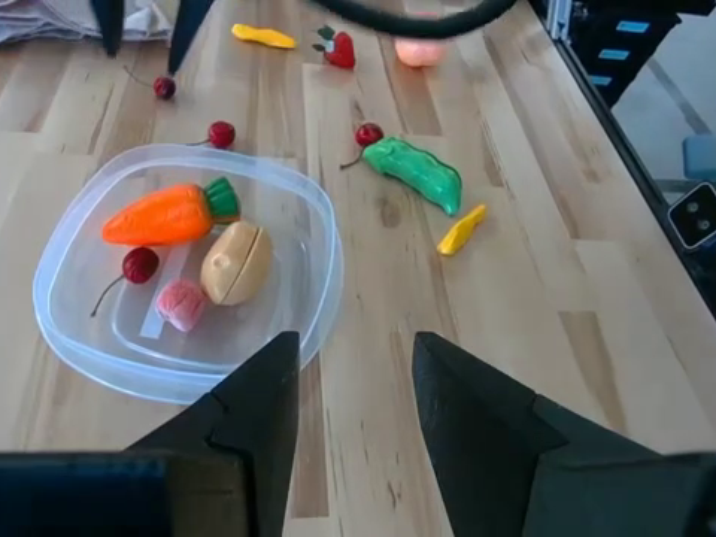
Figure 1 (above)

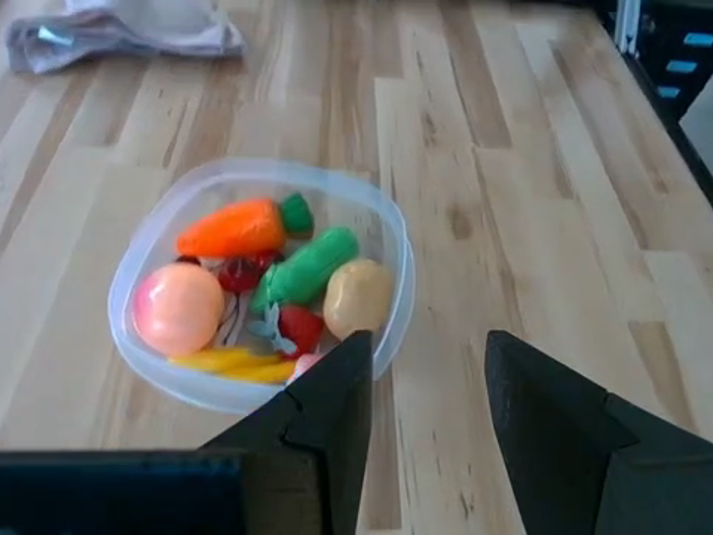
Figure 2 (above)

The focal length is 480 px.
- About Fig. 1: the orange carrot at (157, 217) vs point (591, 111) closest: the orange carrot at (157, 217)
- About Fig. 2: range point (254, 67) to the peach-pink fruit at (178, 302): 31.8 cm
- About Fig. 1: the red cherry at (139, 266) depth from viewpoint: 29.2 cm
